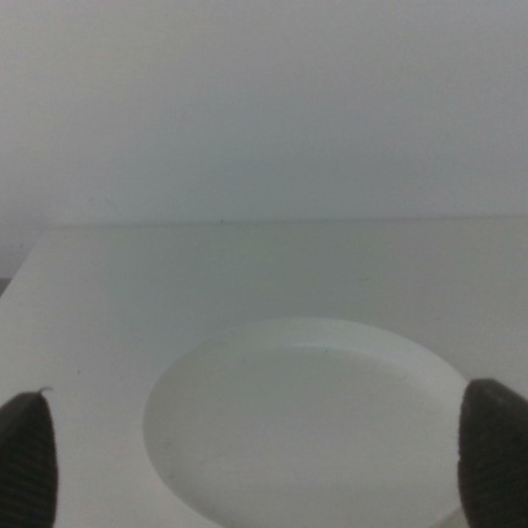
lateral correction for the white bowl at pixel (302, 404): 3.5 cm right.
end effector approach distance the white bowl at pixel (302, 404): 23.2 cm.
